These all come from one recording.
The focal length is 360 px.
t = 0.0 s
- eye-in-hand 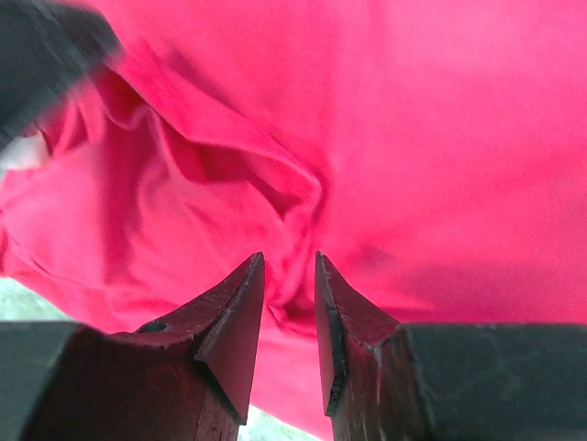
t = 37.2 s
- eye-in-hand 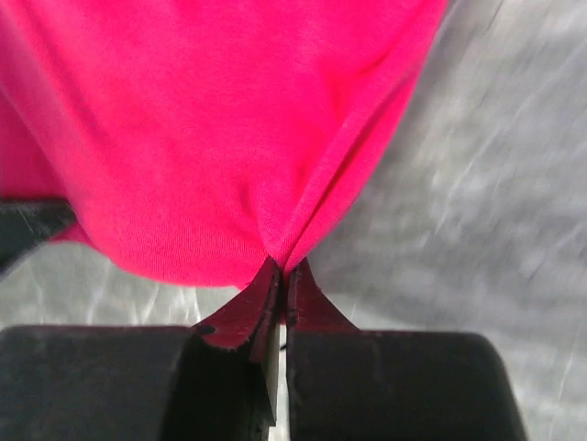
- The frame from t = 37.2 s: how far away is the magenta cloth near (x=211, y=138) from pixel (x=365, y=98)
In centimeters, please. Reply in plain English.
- Straight-line distance, pixel (x=365, y=98) to the magenta cloth near (x=211, y=138): 6.0cm.
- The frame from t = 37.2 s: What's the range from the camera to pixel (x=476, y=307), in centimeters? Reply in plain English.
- Pixel (x=476, y=307) lies at roughly 13.9cm from the camera.
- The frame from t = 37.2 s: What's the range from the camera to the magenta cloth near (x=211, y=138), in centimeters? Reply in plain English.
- The magenta cloth near (x=211, y=138) lies at roughly 13.7cm from the camera.
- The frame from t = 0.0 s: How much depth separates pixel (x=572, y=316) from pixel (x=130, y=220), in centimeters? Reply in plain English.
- Relative to pixel (x=572, y=316), pixel (x=130, y=220) is further back by 5.3cm.
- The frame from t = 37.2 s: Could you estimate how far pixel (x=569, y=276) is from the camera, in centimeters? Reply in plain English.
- Pixel (x=569, y=276) lies at roughly 12.4cm from the camera.
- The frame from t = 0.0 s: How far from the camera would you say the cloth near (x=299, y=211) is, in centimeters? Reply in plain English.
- The distance between the lens and the cloth near (x=299, y=211) is 18.1cm.
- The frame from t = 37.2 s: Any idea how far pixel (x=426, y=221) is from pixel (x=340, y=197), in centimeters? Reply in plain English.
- The actual distance between pixel (x=426, y=221) and pixel (x=340, y=197) is close to 3.3cm.
